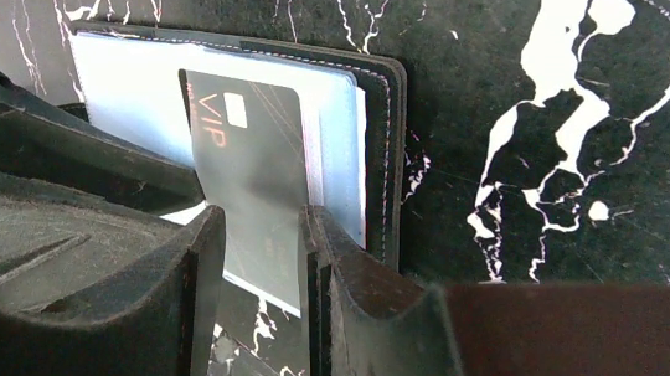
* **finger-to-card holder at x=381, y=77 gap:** 6 cm
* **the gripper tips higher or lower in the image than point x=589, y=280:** higher
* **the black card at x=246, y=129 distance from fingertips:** 3 cm
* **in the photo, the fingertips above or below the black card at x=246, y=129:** below
